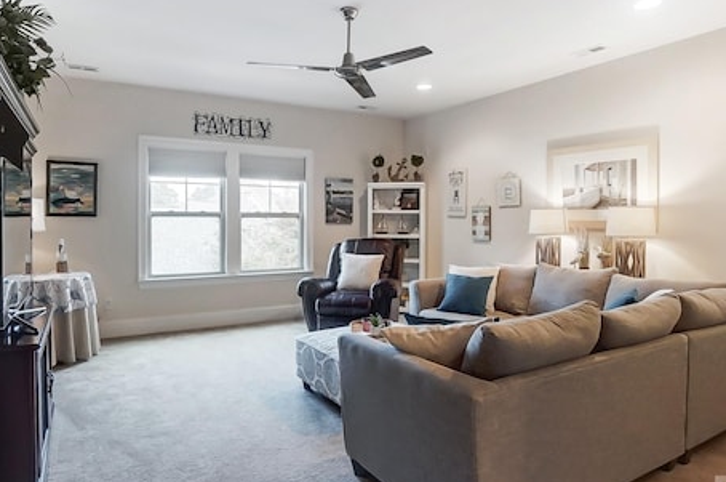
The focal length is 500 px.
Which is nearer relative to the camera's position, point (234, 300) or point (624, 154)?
point (624, 154)

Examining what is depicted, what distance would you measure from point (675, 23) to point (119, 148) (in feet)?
17.3

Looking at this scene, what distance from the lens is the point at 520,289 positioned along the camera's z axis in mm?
4633

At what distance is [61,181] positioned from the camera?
202 inches

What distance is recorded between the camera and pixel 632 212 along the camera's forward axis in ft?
13.3

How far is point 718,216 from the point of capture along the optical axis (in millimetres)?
3852

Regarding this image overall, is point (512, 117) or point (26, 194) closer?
point (26, 194)

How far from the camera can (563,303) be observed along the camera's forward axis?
13.7 feet

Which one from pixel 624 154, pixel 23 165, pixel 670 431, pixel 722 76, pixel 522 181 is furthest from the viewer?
pixel 522 181

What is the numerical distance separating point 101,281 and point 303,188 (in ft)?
8.43

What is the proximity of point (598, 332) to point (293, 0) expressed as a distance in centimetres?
270

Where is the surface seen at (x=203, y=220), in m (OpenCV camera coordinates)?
(-1.89, -0.25, 5.99)

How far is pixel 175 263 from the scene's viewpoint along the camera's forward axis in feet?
19.2

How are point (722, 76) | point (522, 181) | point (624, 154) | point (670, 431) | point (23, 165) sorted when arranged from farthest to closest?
point (522, 181) → point (624, 154) → point (722, 76) → point (23, 165) → point (670, 431)

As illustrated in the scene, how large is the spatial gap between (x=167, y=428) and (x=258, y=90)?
378 cm

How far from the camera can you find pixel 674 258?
4174mm

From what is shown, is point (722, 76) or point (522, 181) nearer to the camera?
point (722, 76)

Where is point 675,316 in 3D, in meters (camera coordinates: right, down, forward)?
(1.57, 0.38, 2.51)

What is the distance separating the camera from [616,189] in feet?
14.9

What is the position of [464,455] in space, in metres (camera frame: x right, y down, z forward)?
(0.36, 0.75, 1.78)

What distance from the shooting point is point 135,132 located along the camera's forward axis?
18.0 feet

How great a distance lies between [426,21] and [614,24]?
4.62 feet

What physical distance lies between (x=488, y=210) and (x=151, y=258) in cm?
390
